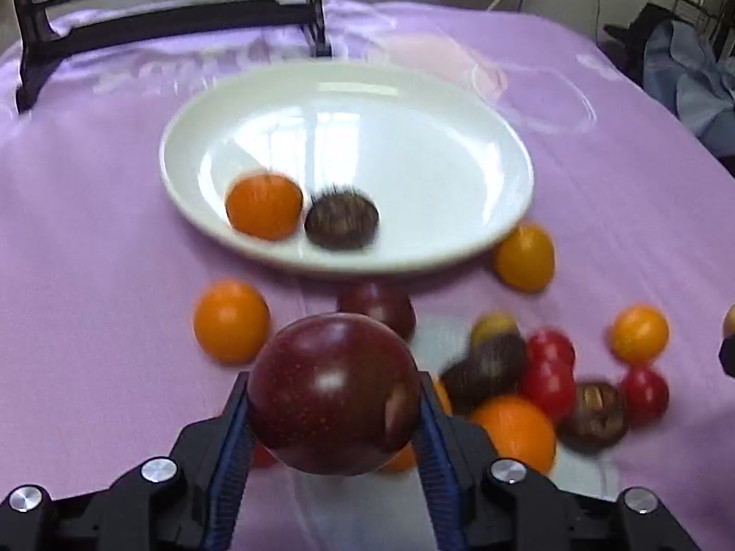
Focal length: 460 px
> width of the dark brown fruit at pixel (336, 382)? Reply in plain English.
To fit around the dark brown fruit at pixel (336, 382), the fingers should spread 3.9cm.
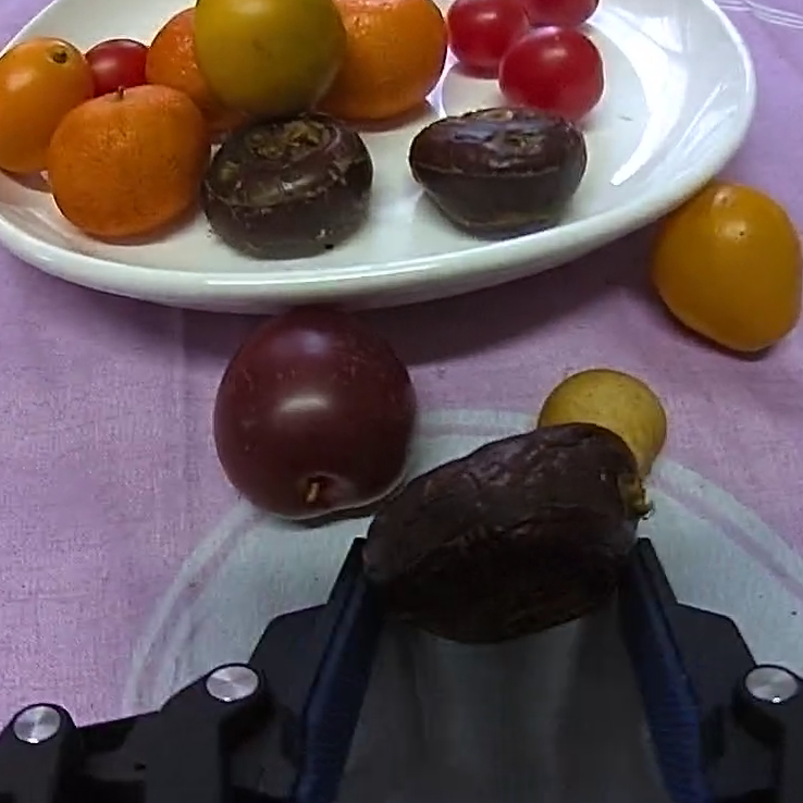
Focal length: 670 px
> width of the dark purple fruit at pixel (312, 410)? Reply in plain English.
To fit around the dark purple fruit at pixel (312, 410), the fingers should spread 3.5cm.
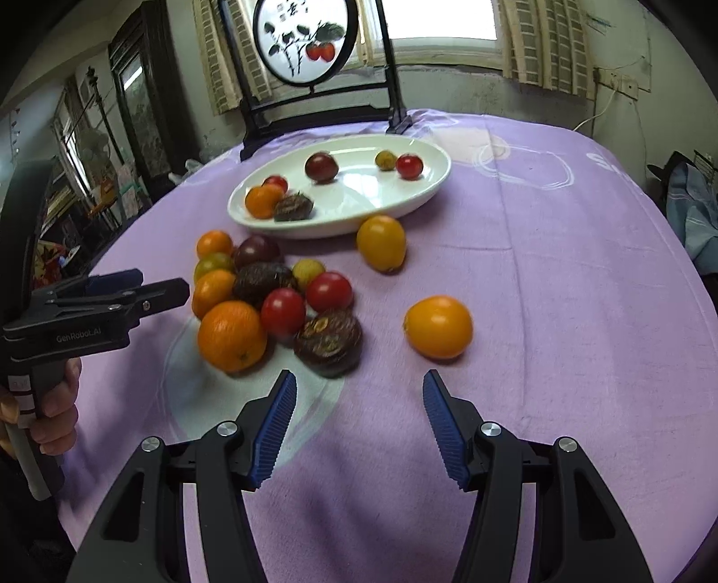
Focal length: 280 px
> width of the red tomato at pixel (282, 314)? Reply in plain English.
To fit around the red tomato at pixel (282, 314), the fingers should spread 2.8cm.
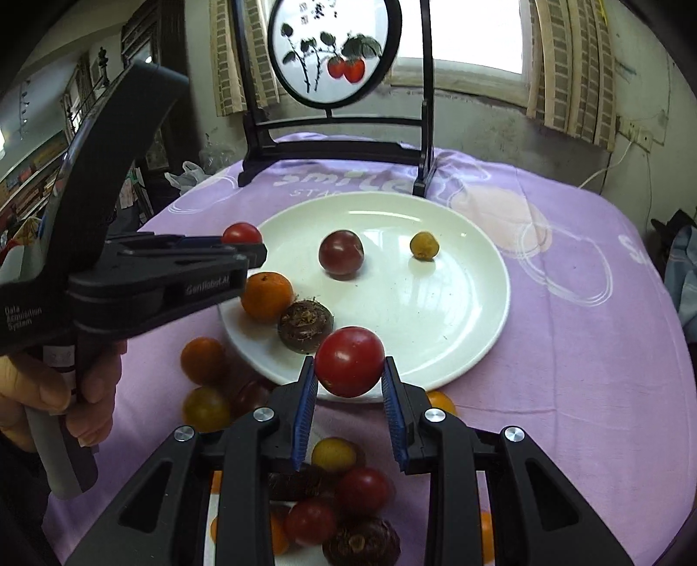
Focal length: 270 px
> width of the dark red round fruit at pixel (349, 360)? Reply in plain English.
To fit around the dark red round fruit at pixel (349, 360), the fingers should spread 2.8cm.
